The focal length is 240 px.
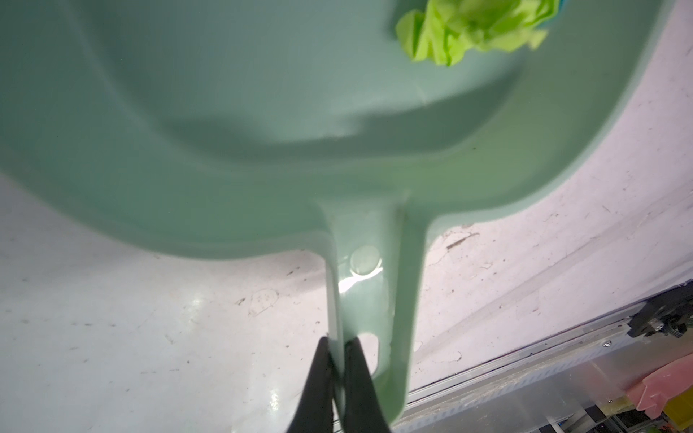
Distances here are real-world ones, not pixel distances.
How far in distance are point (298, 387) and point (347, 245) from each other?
148 mm

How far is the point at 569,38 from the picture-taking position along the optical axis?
7.2 cm

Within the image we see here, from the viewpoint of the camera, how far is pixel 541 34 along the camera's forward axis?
74 millimetres

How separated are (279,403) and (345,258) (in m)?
0.165

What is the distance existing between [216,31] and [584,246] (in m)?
0.224

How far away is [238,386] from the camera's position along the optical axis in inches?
6.00

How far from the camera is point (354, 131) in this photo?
0.261 feet

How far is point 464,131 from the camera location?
0.287ft

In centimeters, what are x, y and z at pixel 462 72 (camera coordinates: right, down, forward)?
(3.9, -4.2, 7.8)

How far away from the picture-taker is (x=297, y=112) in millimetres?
73

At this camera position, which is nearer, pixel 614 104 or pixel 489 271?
pixel 614 104

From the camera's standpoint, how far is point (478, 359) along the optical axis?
0.228 m

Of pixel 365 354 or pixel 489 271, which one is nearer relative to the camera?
pixel 365 354

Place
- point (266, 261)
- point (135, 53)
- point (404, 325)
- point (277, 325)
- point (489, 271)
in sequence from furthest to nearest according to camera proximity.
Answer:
point (489, 271)
point (277, 325)
point (266, 261)
point (404, 325)
point (135, 53)

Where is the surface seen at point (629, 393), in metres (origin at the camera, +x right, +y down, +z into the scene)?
(0.683, 0.396, 0.574)

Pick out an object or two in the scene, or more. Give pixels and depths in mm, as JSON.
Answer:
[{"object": "dustpan", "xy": [225, 131], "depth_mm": 71}]

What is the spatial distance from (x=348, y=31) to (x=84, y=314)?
5.35 inches

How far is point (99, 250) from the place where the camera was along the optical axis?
0.083 m
